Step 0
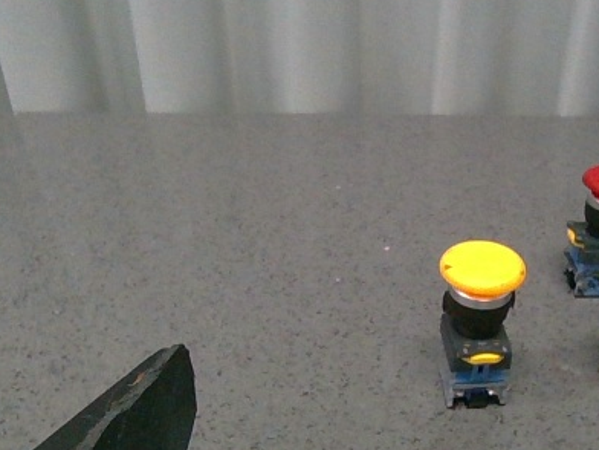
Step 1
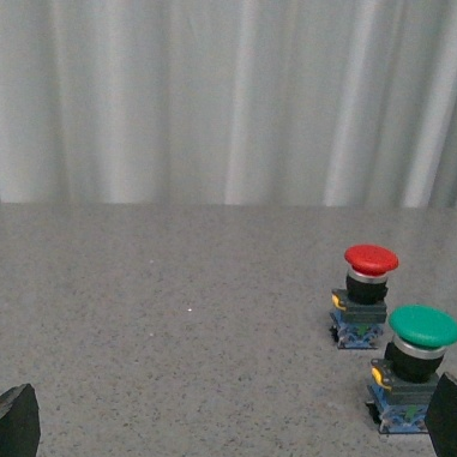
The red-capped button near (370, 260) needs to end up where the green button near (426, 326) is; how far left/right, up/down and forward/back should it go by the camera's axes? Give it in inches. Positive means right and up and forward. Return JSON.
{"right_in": 0.1, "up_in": -1.7, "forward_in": -2.9}

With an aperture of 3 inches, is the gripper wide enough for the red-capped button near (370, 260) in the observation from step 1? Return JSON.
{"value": true}

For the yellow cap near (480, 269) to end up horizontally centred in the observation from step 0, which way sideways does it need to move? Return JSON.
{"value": "left"}

